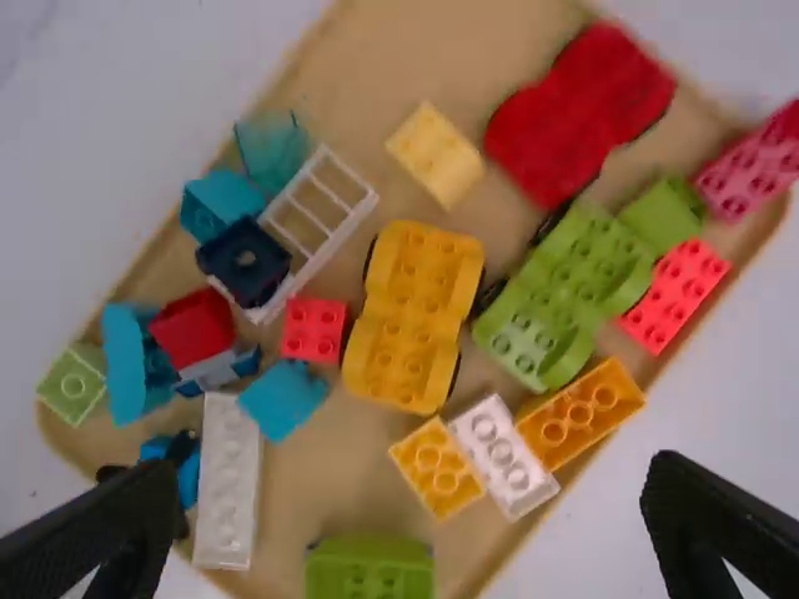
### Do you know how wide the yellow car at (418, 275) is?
Approx. 52 mm

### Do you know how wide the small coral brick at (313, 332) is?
Approx. 33 mm

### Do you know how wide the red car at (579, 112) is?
Approx. 52 mm

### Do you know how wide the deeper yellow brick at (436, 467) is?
Approx. 32 mm

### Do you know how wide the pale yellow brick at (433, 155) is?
Approx. 35 mm

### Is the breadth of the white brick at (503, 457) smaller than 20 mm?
No

